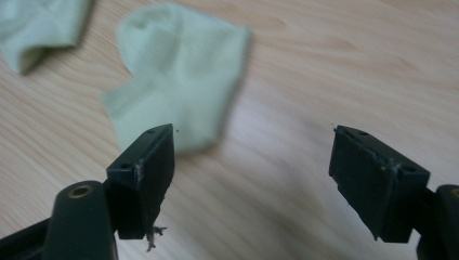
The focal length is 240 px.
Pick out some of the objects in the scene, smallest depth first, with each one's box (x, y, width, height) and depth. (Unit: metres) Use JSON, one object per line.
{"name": "light green cloth", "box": [102, 3, 148, 150], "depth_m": 0.165}
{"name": "light green cloth", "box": [0, 0, 92, 74], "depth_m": 0.192}

